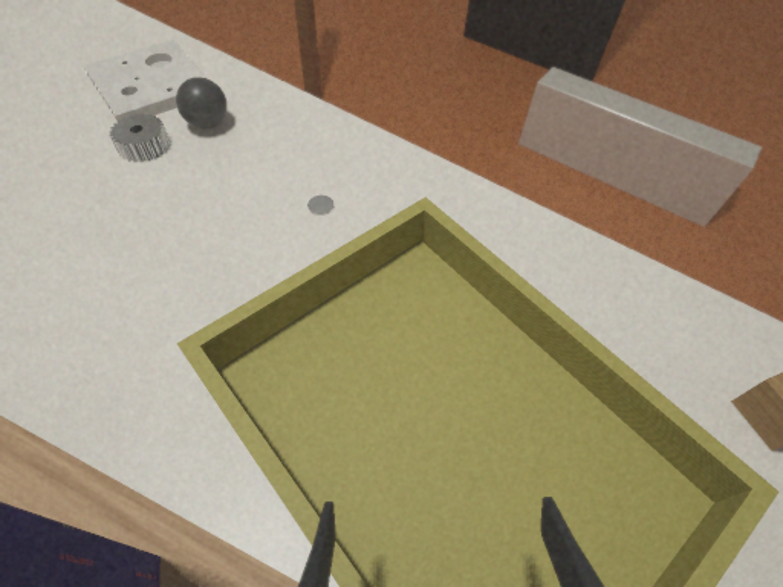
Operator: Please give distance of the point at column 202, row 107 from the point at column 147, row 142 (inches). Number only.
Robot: 1.9
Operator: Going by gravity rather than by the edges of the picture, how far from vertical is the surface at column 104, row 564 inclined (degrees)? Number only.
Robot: 0
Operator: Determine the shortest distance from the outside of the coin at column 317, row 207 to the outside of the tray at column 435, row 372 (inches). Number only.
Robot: 2.3
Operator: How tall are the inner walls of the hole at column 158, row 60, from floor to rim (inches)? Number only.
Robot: 0.3
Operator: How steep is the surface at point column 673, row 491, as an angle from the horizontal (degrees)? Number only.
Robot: 0
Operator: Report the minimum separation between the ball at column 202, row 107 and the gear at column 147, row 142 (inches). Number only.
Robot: 0.6
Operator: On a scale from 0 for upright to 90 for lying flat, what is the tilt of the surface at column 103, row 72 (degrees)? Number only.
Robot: 90
